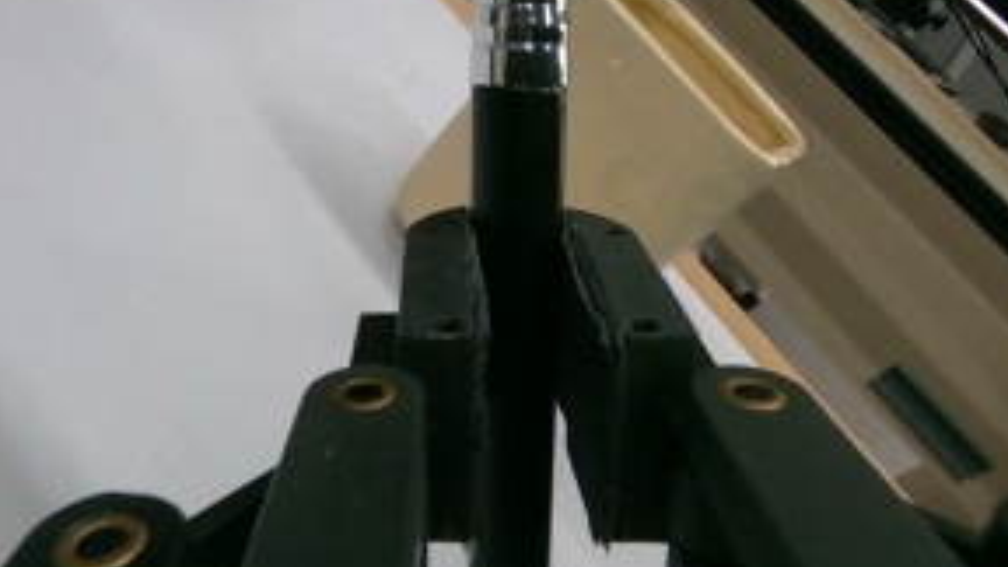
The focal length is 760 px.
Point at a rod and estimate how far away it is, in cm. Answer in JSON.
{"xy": [519, 26], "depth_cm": 9.1}
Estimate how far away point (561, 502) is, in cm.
23.1
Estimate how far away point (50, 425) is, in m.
0.154
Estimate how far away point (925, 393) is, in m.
1.274
